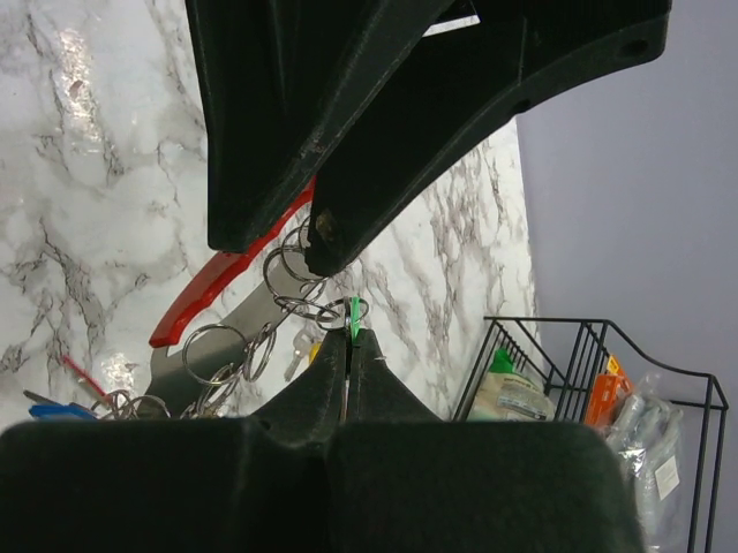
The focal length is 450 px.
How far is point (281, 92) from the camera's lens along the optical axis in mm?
104

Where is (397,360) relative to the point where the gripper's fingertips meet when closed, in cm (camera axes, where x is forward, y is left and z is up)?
(38.4, -3.6, -7.6)

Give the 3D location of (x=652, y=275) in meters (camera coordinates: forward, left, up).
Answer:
(0.609, -0.380, 0.004)

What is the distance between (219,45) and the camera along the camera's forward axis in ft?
0.365

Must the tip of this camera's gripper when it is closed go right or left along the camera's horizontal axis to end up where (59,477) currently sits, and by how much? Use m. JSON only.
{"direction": "left", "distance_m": 0.016}

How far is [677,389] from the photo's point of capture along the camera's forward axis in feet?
1.946

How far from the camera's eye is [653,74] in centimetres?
58.9

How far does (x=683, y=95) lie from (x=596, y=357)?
1.172 ft

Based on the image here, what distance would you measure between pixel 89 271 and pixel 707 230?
671mm

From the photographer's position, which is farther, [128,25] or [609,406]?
[609,406]

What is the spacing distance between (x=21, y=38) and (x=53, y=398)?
26.1 centimetres

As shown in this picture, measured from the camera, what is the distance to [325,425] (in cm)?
7.4

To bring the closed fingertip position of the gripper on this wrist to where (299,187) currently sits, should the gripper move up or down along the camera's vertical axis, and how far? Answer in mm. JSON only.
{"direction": "up", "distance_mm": 41}

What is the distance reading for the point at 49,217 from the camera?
0.327m

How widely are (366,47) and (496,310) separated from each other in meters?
0.608

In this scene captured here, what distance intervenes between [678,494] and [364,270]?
399mm

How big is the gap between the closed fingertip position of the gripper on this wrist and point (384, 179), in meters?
0.052

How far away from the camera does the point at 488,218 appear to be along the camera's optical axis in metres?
0.668

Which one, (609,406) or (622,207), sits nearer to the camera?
(609,406)

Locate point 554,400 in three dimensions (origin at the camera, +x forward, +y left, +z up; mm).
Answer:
(693, -280, -187)

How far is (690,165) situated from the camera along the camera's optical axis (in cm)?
56.6

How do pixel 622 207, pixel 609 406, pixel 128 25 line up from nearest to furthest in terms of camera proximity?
pixel 128 25 → pixel 609 406 → pixel 622 207

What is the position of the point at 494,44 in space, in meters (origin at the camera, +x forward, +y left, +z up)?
(0.124, -0.034, 0.065)

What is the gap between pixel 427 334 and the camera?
0.567 m

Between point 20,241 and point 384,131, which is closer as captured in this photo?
point 384,131

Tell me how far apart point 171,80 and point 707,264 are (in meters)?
0.637

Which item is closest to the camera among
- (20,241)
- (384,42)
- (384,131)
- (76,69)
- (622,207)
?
(384,42)
